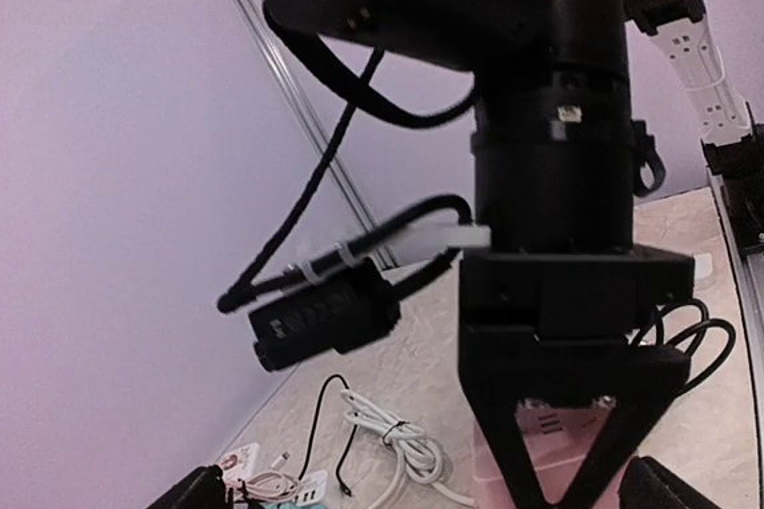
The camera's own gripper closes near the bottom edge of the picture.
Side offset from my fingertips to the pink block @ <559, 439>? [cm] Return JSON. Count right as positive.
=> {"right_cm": 4.4}
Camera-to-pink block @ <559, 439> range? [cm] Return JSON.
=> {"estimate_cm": 13.8}
